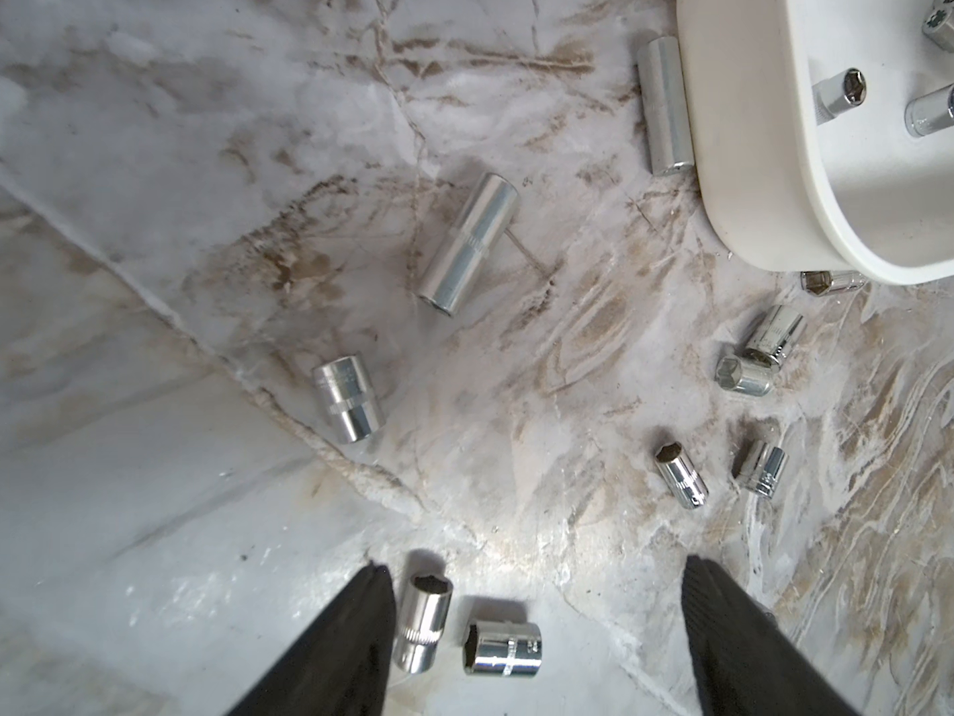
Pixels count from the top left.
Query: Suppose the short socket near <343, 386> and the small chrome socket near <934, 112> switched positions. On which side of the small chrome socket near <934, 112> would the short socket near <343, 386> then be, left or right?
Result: Right
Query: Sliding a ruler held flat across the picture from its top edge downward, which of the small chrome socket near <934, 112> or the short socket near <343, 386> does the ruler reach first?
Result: The small chrome socket
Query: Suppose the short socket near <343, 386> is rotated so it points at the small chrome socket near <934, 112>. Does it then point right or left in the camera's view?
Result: Right
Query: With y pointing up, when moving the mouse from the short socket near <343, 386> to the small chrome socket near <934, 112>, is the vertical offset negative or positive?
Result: Positive
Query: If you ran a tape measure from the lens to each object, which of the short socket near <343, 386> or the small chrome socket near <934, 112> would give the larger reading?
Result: The small chrome socket
